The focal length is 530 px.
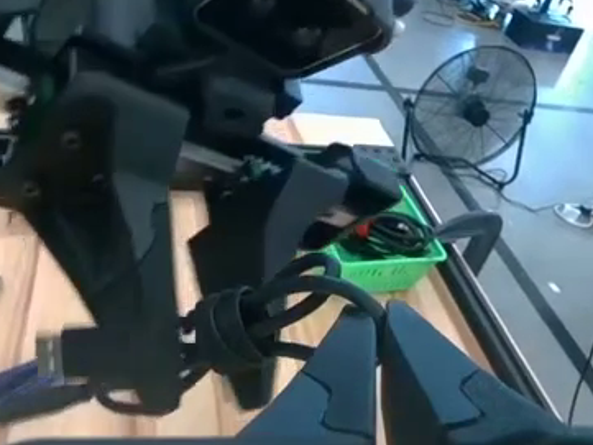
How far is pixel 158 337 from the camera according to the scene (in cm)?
13.2

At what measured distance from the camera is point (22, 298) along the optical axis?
440 mm

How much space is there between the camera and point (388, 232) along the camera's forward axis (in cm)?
51.9

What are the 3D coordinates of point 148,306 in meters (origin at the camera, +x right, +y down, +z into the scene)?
(-0.036, 0.021, 0.133)

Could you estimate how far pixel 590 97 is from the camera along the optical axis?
3488mm

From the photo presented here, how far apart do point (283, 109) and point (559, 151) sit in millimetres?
2964

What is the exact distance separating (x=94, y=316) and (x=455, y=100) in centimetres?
225.3

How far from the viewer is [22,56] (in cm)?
13.9

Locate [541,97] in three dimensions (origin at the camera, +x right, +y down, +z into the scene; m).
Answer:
(1.557, -0.791, 3.325)

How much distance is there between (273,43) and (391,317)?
0.095m

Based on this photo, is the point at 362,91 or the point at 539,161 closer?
the point at 539,161

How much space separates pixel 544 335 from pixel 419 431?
73.29 inches

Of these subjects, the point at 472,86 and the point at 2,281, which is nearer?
the point at 2,281

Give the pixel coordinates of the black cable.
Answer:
[326, 301]

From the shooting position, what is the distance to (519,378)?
1.484 feet

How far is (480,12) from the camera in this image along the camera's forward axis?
14.484 feet

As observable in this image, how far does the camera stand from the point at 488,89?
221.3 cm

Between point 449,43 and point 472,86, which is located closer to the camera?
point 472,86
